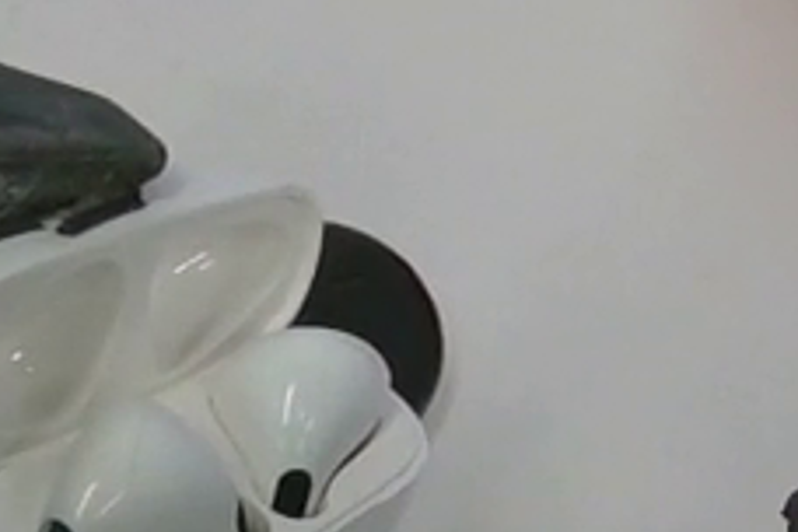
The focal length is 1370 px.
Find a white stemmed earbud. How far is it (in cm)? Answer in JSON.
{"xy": [145, 498], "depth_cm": 10.4}
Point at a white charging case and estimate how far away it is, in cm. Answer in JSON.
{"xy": [36, 330], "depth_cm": 10.6}
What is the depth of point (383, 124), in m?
0.30
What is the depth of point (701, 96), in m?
0.33
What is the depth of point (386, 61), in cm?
31.2
